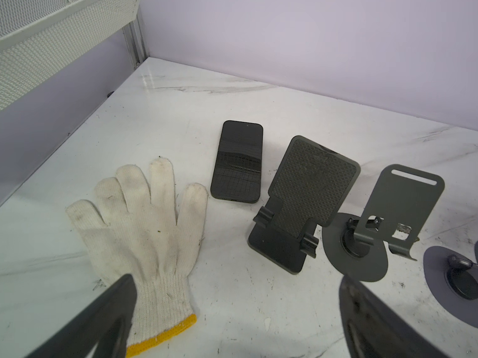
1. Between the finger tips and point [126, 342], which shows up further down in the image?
point [126, 342]
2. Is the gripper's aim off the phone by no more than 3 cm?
no
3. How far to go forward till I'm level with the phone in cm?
23.0 cm
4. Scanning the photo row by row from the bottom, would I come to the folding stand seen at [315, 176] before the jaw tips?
no
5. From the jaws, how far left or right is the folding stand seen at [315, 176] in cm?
right by 7.5 cm
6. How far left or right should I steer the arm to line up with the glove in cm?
left by 12.2 cm
